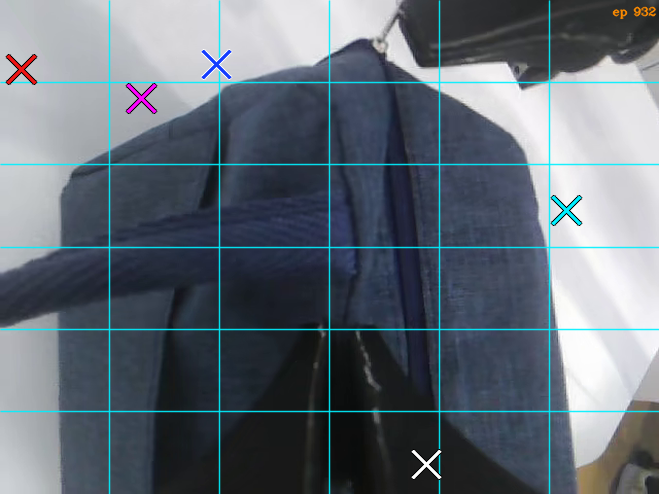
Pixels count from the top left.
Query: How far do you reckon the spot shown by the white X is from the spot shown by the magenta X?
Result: ~301 mm
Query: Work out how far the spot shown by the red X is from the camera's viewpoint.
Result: ~284 mm
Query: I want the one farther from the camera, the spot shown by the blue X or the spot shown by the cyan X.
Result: the spot shown by the cyan X
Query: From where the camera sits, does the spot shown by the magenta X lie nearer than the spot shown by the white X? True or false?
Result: false
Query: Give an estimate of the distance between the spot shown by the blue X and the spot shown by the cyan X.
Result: ~400 mm
